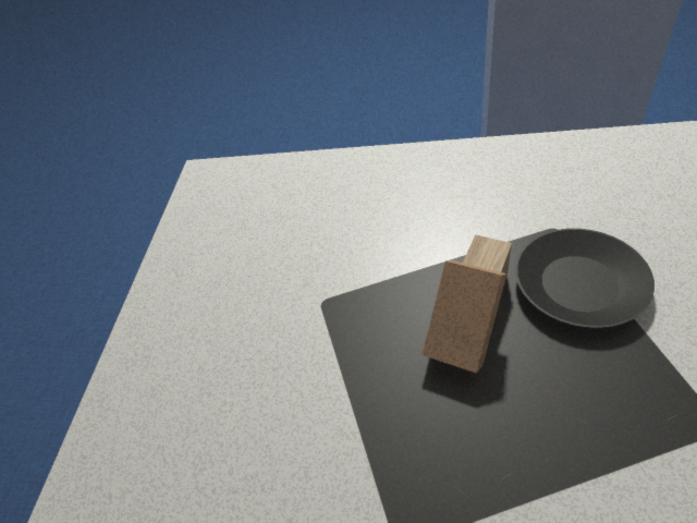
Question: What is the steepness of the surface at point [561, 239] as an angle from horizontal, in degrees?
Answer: about 32°

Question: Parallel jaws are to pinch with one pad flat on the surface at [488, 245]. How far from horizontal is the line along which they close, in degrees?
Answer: about 90°

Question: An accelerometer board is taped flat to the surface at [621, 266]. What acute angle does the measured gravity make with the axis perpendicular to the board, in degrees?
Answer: about 28°

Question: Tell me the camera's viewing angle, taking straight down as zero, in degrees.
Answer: about 42°

